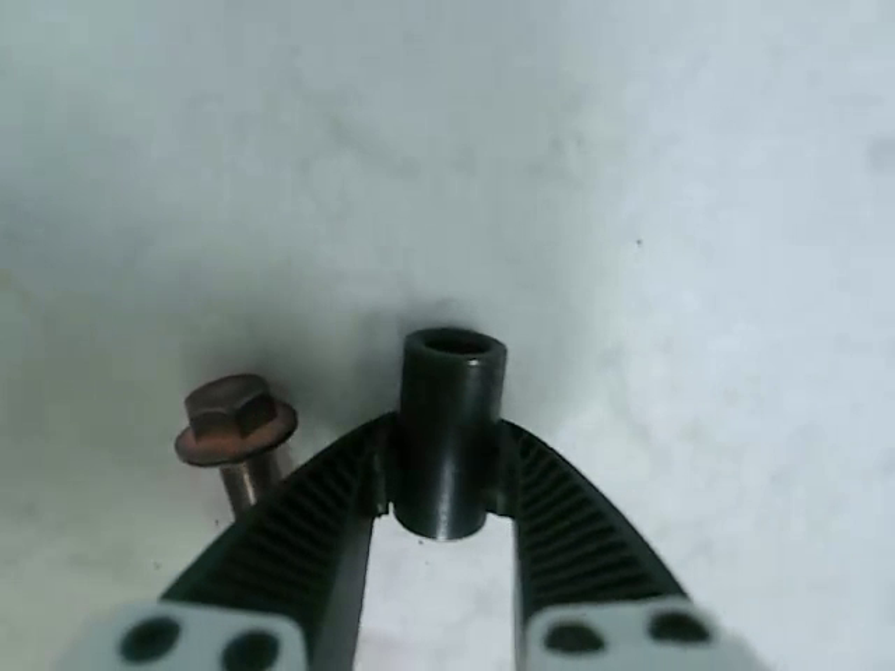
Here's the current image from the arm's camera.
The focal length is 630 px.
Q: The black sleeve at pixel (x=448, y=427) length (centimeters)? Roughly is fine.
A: 4 cm
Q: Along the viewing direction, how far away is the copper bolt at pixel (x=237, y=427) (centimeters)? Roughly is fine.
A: 12 cm
